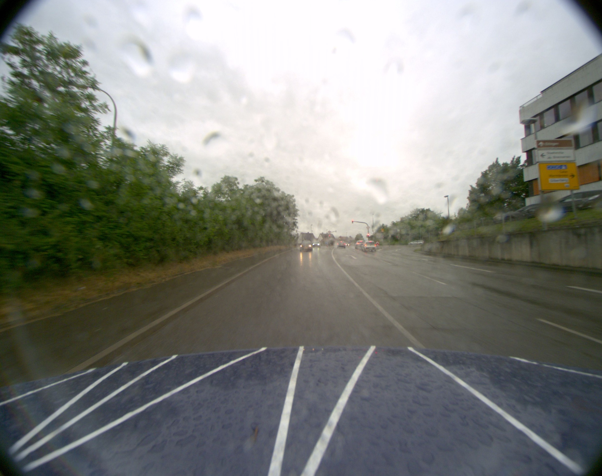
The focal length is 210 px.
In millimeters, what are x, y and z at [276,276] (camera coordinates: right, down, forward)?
(-1187, 1638, 9678)

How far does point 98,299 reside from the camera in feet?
17.4

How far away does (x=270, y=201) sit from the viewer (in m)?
33.3

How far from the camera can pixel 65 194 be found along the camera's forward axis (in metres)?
5.41

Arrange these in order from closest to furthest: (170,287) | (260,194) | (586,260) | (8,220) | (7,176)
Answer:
(8,220) → (7,176) → (170,287) → (586,260) → (260,194)

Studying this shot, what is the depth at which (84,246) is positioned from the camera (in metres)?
5.72

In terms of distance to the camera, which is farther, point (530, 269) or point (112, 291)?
point (530, 269)

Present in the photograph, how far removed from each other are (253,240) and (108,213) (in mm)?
15931

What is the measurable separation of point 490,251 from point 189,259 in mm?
18744

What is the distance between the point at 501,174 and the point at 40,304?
128 feet

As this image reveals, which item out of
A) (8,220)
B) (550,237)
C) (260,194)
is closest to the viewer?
(8,220)

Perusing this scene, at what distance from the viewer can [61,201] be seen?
5528 mm

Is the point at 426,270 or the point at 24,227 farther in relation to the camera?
the point at 426,270

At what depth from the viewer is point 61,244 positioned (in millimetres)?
4790

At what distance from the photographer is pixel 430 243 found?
2324 centimetres

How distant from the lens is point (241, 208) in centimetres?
2059

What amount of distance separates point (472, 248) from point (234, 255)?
18.2 meters

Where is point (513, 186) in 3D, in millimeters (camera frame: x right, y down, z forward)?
(27407, -6994, 27375)

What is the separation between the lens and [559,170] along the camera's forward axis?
1096 cm

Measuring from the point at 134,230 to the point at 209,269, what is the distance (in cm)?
466

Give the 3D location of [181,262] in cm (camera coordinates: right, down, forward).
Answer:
(-577, 104, 1010)

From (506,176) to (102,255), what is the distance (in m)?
37.7

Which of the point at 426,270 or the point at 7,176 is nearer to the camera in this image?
the point at 7,176
